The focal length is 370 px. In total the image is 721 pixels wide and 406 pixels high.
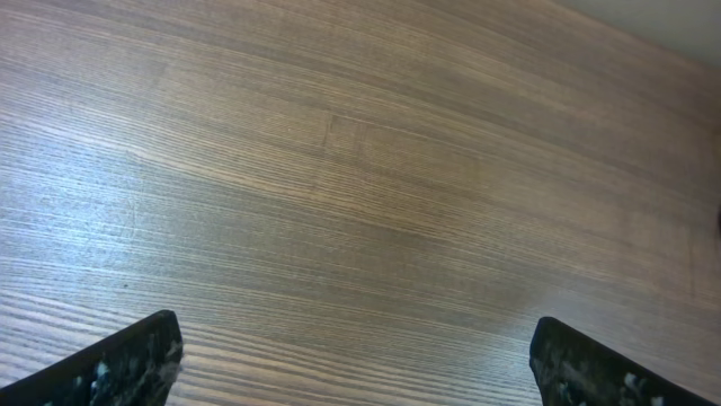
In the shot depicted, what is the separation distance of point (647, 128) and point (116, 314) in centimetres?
66.1

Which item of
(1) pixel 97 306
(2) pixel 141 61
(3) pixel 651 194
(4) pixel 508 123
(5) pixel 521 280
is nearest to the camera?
(1) pixel 97 306

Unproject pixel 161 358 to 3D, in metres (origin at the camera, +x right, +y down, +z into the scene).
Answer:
(-0.047, 0.036, 0.085)

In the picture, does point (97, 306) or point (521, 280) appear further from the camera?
point (521, 280)

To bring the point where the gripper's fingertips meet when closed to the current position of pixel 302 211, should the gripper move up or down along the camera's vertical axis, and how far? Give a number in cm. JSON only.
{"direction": "up", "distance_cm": 2.7}

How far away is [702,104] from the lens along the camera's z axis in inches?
21.76

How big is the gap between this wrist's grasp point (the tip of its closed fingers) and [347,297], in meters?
0.244

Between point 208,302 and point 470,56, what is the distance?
1.322 feet

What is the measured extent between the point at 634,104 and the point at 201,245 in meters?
0.590

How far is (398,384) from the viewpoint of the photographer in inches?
12.77

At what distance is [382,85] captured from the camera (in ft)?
1.335

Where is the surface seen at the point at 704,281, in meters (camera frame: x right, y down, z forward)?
(0.433, 0.097, 0.455)

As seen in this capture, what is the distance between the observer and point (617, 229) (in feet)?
1.447

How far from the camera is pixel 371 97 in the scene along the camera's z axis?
1.306 ft

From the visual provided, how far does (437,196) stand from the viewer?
38.6cm

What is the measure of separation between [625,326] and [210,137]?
19.14 inches

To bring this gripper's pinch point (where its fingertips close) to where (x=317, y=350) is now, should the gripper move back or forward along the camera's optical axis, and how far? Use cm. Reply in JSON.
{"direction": "forward", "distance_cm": 21.9}

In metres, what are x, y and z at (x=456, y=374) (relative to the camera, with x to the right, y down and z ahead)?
(0.090, 0.160, 0.340)

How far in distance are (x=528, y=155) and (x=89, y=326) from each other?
0.464m

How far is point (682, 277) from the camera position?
17.59 inches

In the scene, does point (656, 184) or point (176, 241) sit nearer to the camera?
point (176, 241)

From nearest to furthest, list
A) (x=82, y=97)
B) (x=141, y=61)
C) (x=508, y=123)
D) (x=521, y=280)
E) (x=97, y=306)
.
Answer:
(x=97, y=306)
(x=82, y=97)
(x=141, y=61)
(x=521, y=280)
(x=508, y=123)

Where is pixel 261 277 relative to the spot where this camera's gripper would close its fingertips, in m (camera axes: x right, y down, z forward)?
(-0.086, 0.031, 0.223)

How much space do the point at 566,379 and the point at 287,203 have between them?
0.945 feet

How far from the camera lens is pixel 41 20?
32.8cm

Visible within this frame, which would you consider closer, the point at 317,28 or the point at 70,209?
the point at 70,209

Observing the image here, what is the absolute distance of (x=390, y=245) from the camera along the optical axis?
35.8 centimetres
